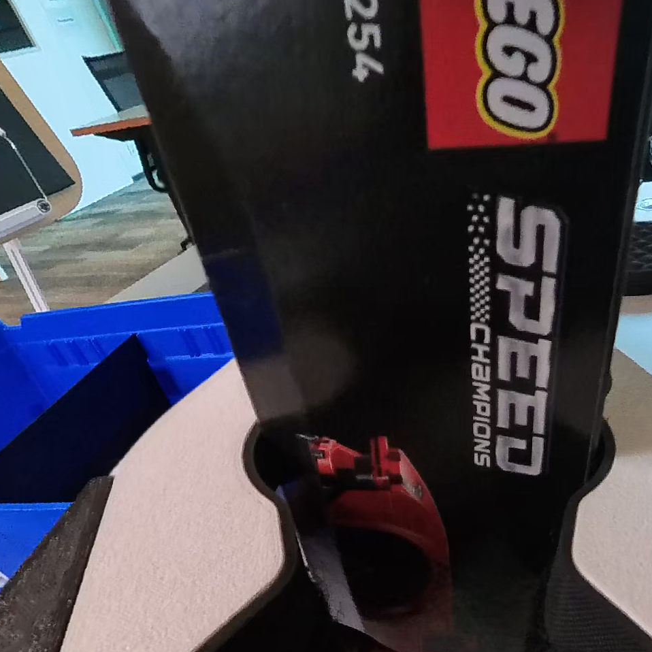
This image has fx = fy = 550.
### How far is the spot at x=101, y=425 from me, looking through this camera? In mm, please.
447 millimeters.

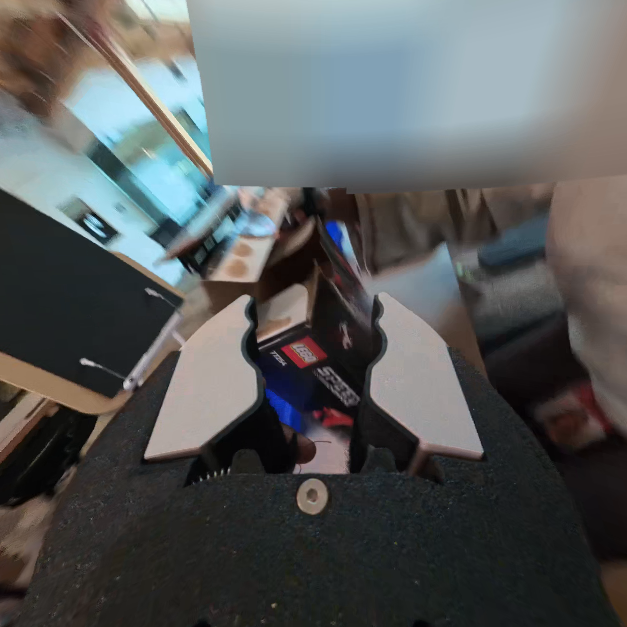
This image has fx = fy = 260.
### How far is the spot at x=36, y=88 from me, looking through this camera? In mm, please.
3862 millimeters.

